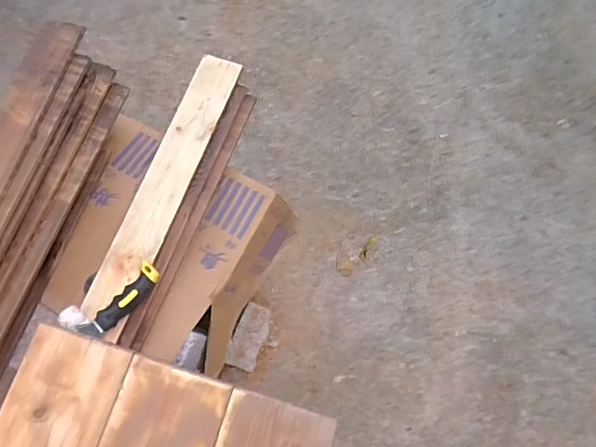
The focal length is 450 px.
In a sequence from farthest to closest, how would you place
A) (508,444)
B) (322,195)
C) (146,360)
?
1. (322,195)
2. (508,444)
3. (146,360)

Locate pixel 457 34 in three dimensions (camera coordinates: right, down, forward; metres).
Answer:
(0.556, -0.660, 1.570)

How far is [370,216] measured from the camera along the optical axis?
52.43 inches

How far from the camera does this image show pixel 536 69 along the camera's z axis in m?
1.518

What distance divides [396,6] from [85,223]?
51.94 inches

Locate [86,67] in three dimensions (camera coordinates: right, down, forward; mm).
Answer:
(-358, -265, 761)

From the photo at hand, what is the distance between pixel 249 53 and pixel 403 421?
1.270 m

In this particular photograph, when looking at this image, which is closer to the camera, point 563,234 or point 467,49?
point 563,234

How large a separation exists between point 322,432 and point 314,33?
4.810 feet

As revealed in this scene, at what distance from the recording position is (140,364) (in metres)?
0.526

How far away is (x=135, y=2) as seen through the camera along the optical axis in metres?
1.641

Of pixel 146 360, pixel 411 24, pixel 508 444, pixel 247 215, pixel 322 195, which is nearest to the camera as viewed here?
pixel 146 360

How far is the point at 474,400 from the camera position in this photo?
116.9 centimetres

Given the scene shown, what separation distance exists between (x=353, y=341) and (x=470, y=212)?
537 mm

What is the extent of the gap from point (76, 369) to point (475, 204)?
3.823 feet

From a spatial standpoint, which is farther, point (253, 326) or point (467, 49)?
point (467, 49)

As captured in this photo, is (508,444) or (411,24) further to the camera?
(411,24)

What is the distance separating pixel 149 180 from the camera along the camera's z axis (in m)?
0.789

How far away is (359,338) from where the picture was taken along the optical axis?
1157 millimetres

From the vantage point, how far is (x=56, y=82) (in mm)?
722

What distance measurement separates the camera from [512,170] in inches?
58.99

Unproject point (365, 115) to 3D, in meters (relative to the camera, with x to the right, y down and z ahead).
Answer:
(0.216, -0.348, 1.448)

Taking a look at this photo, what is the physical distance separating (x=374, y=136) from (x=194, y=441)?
1101 millimetres
